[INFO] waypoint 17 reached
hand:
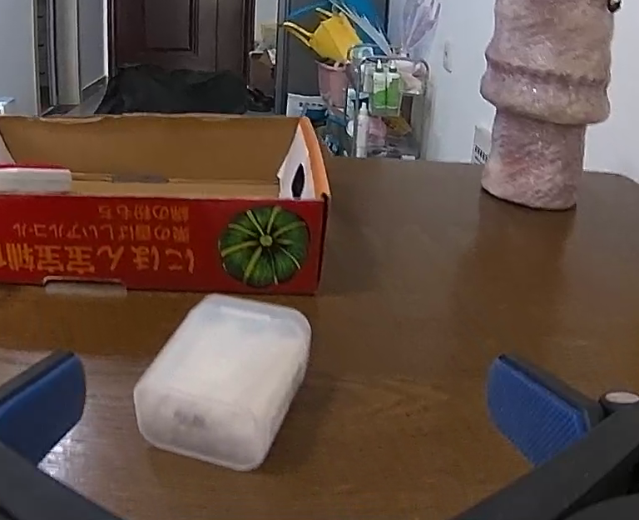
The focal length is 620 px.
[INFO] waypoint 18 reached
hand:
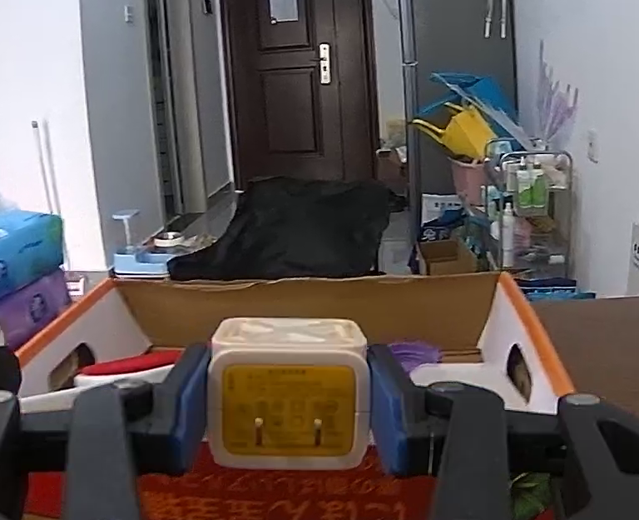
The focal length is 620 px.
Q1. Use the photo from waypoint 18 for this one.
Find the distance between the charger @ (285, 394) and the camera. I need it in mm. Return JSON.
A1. {"result_mm": 129}

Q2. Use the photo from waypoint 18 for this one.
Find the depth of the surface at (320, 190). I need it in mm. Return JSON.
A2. {"result_mm": 1786}

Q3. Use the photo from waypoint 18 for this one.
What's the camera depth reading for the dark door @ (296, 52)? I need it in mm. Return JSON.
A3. {"result_mm": 4584}

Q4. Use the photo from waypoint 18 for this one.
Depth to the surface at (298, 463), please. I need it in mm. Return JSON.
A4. {"result_mm": 131}

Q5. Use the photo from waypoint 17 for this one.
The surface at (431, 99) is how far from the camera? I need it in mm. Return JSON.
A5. {"result_mm": 2097}

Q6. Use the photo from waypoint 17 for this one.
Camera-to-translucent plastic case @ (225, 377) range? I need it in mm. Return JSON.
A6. {"result_mm": 278}

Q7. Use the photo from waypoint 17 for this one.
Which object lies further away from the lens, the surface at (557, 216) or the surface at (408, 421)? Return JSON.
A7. {"result": "surface at (557, 216)"}

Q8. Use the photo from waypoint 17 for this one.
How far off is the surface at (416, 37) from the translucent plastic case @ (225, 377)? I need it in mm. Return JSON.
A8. {"result_mm": 2270}

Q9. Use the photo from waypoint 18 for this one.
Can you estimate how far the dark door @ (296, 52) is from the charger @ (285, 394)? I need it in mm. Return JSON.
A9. {"result_mm": 4741}

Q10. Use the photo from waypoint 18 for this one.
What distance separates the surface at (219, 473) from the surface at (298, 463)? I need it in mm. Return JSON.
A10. {"result_mm": 169}

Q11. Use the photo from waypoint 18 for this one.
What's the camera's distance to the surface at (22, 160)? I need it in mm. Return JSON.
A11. {"result_mm": 2731}

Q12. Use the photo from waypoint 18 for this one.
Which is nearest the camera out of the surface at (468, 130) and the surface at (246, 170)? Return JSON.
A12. {"result": "surface at (468, 130)"}

